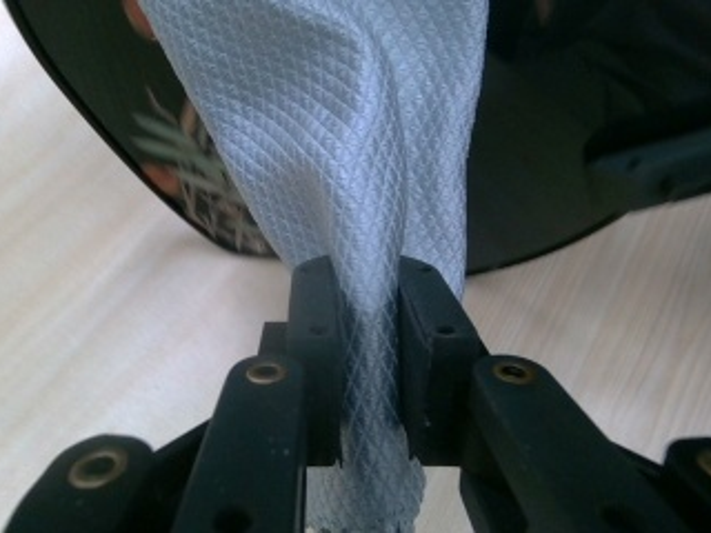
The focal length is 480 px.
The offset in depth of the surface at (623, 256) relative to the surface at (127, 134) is 111 mm.
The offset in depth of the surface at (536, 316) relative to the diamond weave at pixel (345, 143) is 140 mm.
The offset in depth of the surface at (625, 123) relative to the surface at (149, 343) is -49 mm.
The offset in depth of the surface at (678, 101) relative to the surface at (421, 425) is 60 mm.
